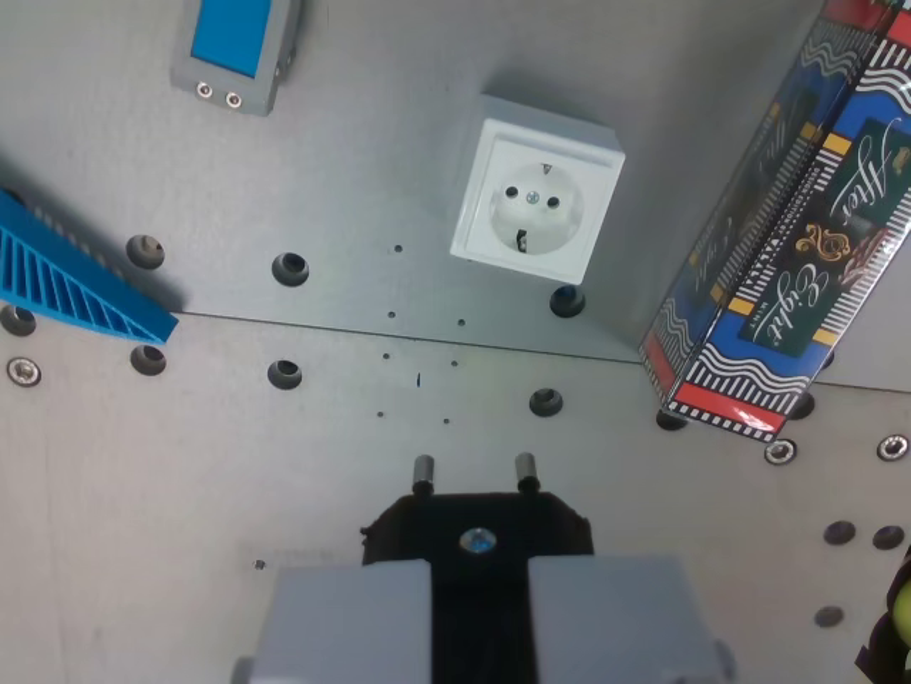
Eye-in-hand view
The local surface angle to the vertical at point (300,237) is 90 deg.
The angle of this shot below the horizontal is 63 deg.
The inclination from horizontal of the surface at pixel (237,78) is 3 deg.
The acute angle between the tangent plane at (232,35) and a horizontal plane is 0 deg.
